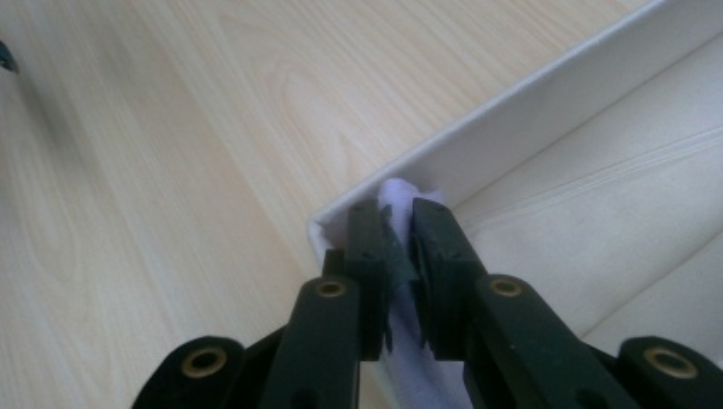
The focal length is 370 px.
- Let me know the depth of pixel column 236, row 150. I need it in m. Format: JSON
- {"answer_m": 0.253}
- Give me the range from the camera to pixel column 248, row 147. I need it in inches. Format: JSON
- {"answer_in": 9.9}
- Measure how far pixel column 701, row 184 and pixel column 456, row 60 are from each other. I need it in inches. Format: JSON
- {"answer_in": 6.4}
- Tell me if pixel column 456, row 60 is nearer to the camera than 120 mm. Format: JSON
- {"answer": false}
